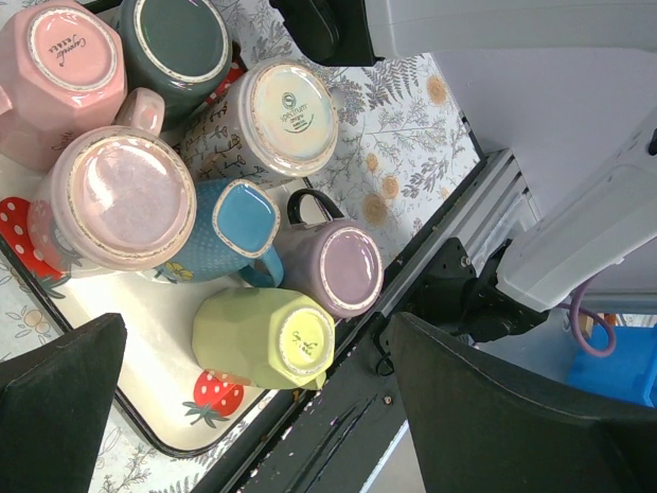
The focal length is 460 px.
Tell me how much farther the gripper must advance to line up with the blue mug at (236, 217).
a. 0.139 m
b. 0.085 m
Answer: a
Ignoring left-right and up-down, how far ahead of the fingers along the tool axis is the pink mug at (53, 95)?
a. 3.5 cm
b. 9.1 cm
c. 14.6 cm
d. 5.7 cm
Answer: c
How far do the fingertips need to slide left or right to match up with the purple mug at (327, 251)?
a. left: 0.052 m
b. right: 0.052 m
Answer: b
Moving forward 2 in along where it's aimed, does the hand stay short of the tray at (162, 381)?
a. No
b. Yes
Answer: b
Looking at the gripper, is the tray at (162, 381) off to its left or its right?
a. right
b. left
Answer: b
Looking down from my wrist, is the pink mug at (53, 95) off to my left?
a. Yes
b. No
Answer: a
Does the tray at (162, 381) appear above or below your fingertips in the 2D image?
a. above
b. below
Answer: b
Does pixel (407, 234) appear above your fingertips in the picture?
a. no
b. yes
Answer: b
